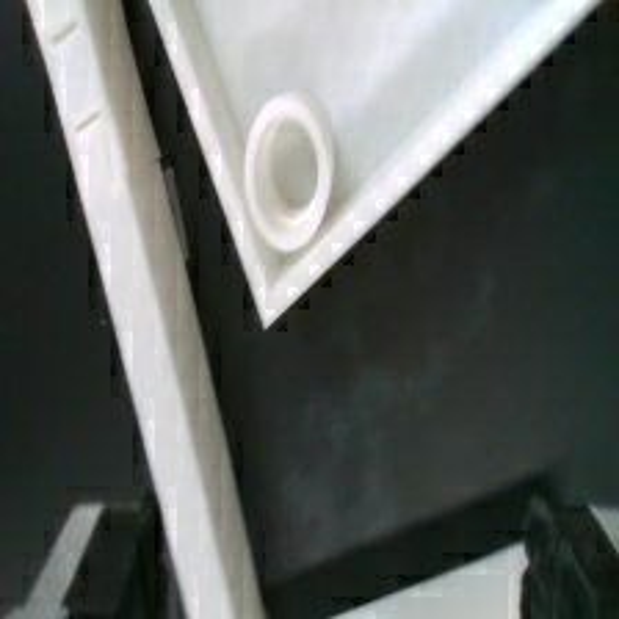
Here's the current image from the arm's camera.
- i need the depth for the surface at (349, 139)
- The camera is 7.3 in from the surface at (349, 139).
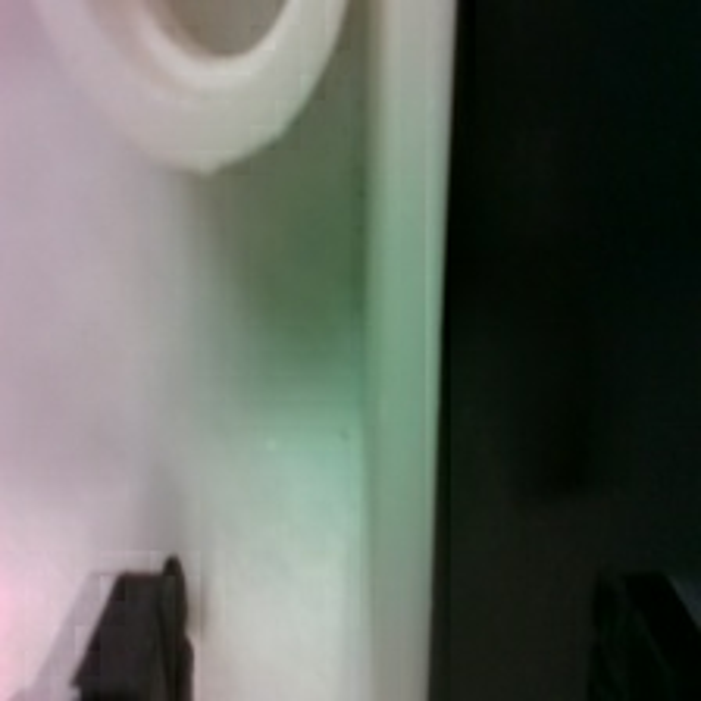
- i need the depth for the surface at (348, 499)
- The camera is 3.6 in from the surface at (348, 499).
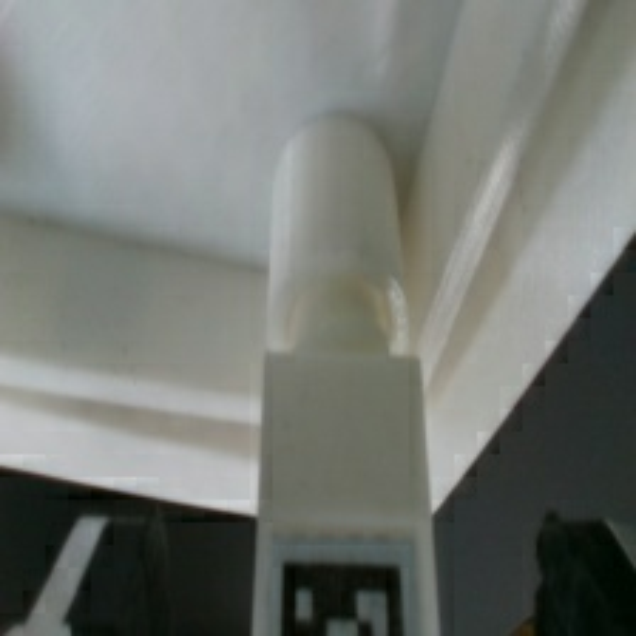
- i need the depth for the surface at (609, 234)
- The camera is 3.6 in from the surface at (609, 234).
